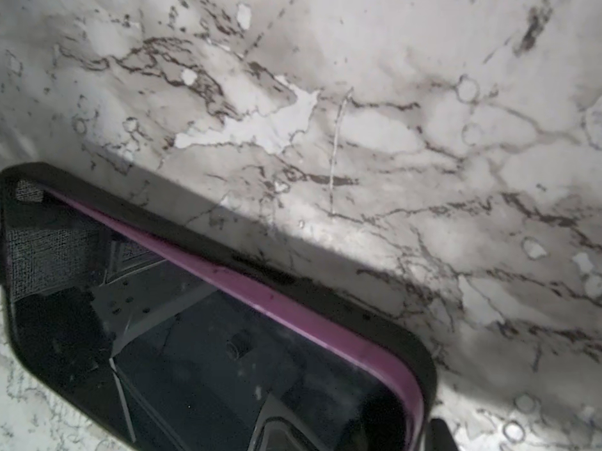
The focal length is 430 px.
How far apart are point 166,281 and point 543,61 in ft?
0.351

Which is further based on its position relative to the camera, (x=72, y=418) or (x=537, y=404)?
(x=72, y=418)

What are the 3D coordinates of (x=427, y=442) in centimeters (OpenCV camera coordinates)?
(2.6, 4.2, 8.7)

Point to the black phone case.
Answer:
[234,257]

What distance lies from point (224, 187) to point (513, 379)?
0.089 m

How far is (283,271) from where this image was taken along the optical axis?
0.123 m

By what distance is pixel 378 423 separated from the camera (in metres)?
0.097

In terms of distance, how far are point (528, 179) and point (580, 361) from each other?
0.131ft

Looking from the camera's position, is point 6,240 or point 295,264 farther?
point 6,240

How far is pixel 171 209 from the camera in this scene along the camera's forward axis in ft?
0.460

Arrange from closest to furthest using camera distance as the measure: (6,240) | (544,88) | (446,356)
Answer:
(544,88) → (446,356) → (6,240)

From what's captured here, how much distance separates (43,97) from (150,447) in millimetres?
109

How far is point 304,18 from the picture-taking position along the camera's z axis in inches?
4.00

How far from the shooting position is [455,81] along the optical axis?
0.086m

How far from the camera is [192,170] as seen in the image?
0.132 meters

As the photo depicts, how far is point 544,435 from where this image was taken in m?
0.094

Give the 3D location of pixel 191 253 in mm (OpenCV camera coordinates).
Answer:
(-27, 6, 124)

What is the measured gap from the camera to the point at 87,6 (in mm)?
138
